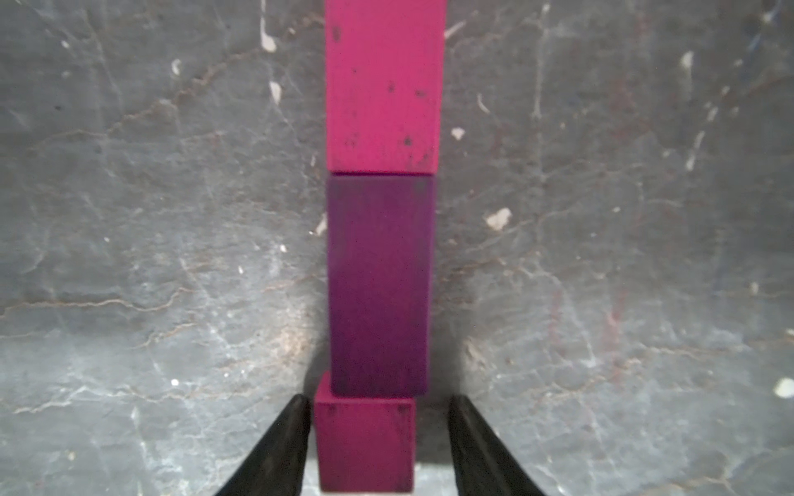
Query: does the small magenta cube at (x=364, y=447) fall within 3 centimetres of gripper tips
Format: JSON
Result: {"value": true}
